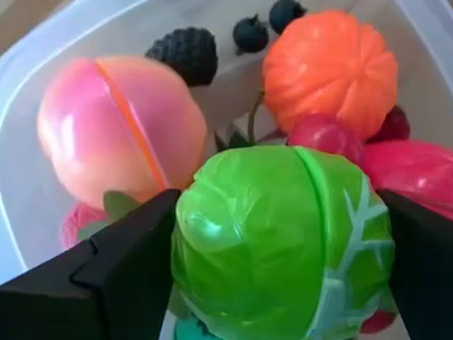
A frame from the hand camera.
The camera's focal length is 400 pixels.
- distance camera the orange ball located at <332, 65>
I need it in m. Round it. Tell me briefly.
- Depth: 0.13 m.
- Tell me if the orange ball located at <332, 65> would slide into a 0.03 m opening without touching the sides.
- No.
